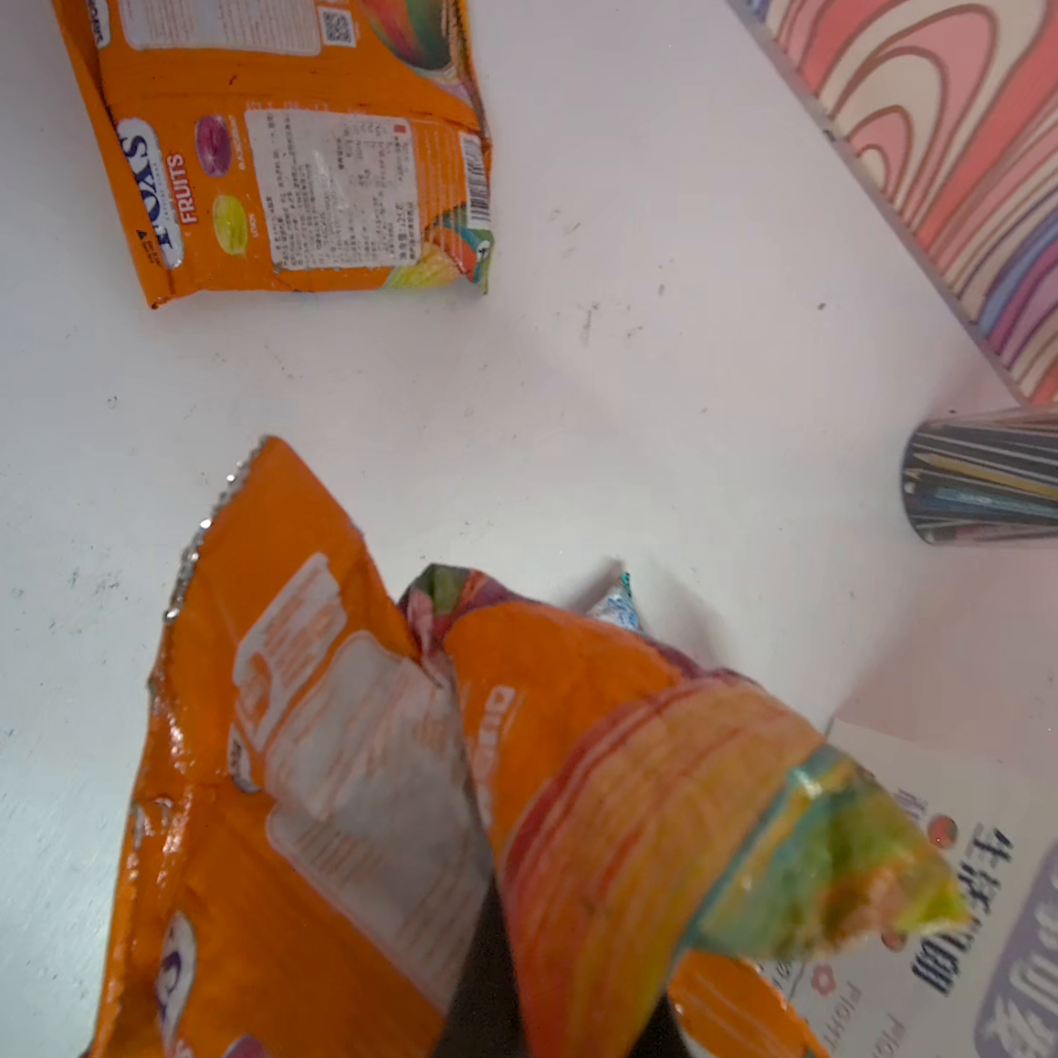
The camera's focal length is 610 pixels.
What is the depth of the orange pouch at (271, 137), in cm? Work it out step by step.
Physical size ~ 13.9 cm
Opposite edges: (101, 147), (484, 125)
Apparent size = sqrt((484 - 101)**2 + (147 - 125)**2) = 384 px
Depth = focal length * physical size / apparent size = 610 * 13.9 / 384 = 22.1 cm
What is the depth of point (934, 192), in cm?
42.7
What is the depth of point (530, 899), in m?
0.071
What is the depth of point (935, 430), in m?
0.418
